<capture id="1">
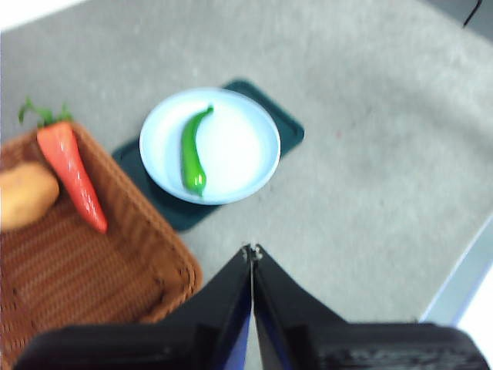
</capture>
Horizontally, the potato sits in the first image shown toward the left.
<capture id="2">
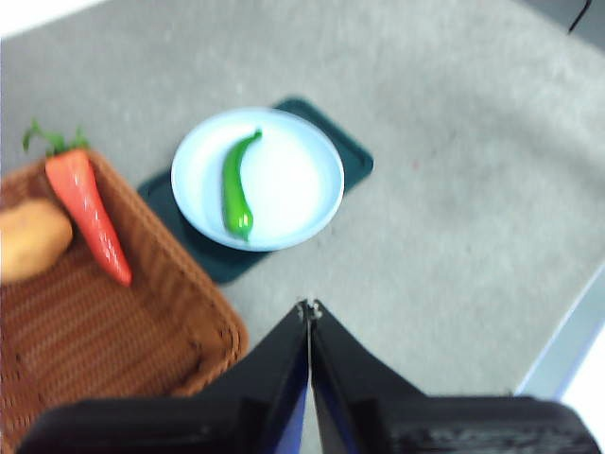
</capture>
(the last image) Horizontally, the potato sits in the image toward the left.
